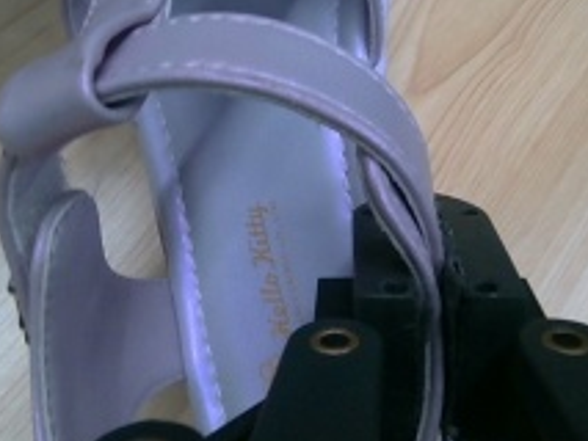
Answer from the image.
> What is the depth value of the sandal at (224, 224) (cm)? Answer in JSON.
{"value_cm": 13.7}
> please estimate depth for the spot at (175, 70)
Answer in cm. Answer in JSON.
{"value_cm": 7.2}
> is the spot at (164, 436) nearer to camera compared to the spot at (205, 370)
Answer in JSON.
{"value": true}
> Quick one: depth of the spot at (517, 12) (cm)? Answer in JSON.
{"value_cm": 20.2}
> What's the distance from my viewpoint to the spot at (396, 392) (cm)? Answer in JSON.
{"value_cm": 8.2}
> Is it the spot at (117, 183) or the spot at (404, 28) that's closer to the camera? Answer in JSON.
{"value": "spot at (117, 183)"}
